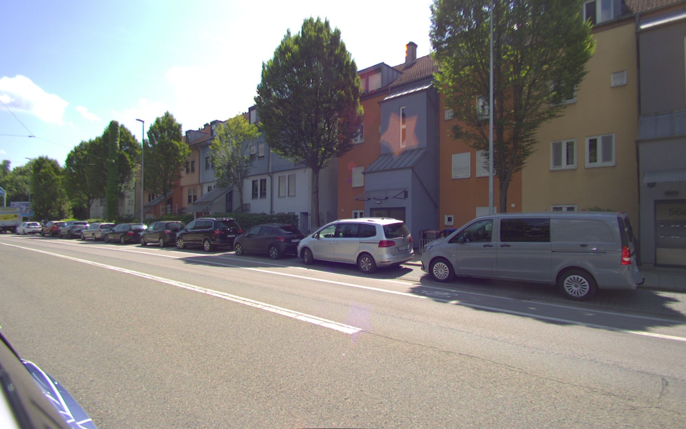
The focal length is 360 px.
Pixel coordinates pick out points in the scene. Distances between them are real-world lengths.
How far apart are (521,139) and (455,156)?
4.75 meters

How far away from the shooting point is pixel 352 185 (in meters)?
22.9

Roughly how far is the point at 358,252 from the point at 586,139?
422 inches

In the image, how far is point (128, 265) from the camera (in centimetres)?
1175

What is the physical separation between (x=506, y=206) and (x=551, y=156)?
354cm

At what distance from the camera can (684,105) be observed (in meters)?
11.8

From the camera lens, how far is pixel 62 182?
43.2m

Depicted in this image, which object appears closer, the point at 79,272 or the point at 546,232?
the point at 546,232

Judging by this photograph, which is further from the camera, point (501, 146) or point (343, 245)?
point (501, 146)

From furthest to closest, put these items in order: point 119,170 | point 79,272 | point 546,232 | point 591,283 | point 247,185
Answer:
point 119,170 > point 247,185 > point 79,272 > point 546,232 > point 591,283

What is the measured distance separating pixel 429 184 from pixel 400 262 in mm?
8164

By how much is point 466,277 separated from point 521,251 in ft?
5.20

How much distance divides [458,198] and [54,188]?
52.7m

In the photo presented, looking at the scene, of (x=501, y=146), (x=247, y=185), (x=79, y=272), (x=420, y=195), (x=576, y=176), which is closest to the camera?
(x=79, y=272)

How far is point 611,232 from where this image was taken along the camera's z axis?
7.43 m

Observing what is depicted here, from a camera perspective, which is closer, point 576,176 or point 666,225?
point 666,225

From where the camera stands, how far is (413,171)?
56.3ft

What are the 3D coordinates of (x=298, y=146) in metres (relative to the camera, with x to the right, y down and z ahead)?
(-2.20, -3.70, 20.14)

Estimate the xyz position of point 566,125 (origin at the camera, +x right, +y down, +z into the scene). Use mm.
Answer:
(9618, -3580, 14969)

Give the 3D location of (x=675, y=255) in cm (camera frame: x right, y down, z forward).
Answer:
(1031, 126, 1089)

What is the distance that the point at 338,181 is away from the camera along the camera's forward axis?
23.7 m

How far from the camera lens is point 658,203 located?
1111 centimetres

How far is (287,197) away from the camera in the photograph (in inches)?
1028
